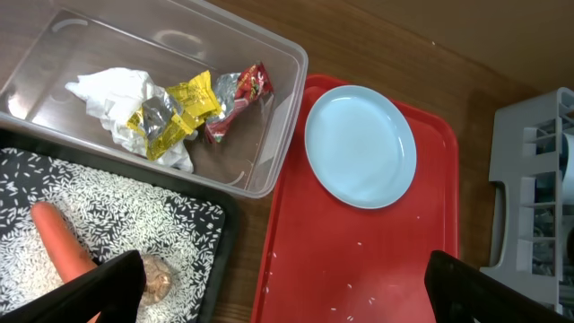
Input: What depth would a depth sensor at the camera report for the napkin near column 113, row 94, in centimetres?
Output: 31.5
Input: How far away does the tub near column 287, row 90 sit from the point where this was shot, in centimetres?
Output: 35.6
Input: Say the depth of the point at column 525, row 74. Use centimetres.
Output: 60.4
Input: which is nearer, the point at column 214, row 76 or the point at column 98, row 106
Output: point at column 98, row 106
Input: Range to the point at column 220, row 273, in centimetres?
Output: 33.5
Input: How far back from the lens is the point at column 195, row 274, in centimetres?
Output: 33.0
